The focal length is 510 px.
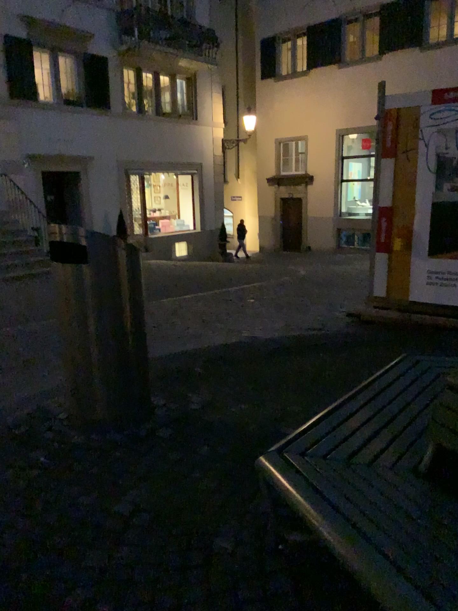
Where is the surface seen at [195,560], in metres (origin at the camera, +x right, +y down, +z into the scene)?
(-0.12, 0.96, 1.86)

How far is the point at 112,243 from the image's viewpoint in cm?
268

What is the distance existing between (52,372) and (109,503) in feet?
6.73

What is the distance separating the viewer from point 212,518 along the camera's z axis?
2.09 m

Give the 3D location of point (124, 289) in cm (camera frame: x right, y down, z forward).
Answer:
(-56, -5, 275)

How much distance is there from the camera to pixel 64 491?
232 centimetres

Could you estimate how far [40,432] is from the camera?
285cm

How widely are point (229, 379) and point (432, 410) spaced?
1.84 metres

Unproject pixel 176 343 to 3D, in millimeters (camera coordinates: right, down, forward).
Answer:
(-476, 415, 4688)

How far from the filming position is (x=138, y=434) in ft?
9.39

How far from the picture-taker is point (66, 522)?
6.91 ft

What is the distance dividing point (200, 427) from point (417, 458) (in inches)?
57.1

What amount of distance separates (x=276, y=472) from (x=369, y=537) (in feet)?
1.32

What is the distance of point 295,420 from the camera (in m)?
3.04

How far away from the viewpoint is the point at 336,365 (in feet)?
13.2

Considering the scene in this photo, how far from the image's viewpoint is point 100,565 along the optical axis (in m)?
1.87

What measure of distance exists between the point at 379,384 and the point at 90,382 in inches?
61.7

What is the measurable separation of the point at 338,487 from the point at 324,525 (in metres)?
0.22
